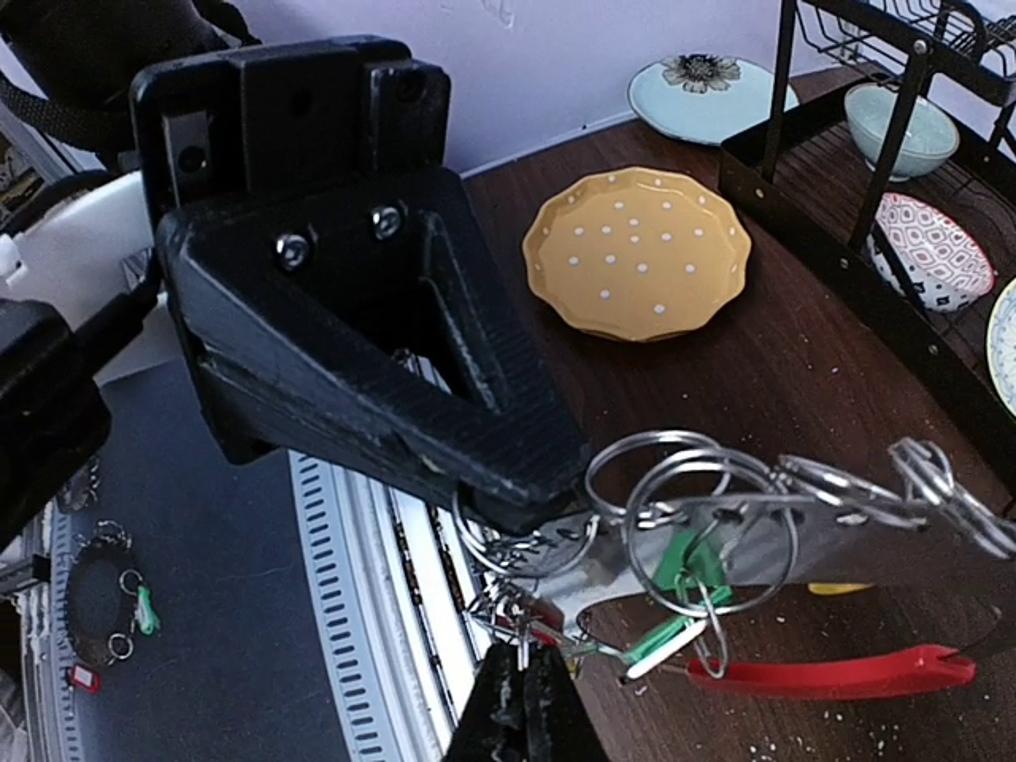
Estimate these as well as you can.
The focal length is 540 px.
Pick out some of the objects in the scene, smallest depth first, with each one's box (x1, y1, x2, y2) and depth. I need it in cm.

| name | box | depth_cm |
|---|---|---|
| red patterned bowl | [868, 194, 995, 313] | 34.7 |
| light green bowl | [845, 83, 960, 183] | 37.7 |
| yellow polka dot plate | [524, 168, 751, 341] | 45.2 |
| white plate | [629, 54, 775, 146] | 54.9 |

